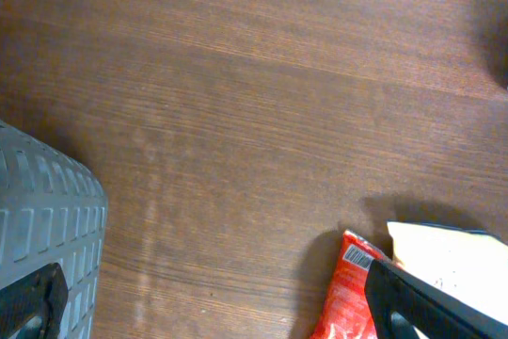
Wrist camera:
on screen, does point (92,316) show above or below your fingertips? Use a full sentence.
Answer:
Point (92,316) appears below the fingertips in the picture.
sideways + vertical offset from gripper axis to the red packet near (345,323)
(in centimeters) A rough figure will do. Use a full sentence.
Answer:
To center the red packet near (345,323) on the tool axis, the gripper moves 13 cm to the right and 20 cm down.
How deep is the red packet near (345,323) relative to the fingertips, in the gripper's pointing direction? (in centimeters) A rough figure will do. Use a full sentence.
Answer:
To be level with the red packet near (345,323), the gripper must still advance 13 cm.
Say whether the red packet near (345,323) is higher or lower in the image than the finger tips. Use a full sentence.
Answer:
The red packet near (345,323) is lower in the image.
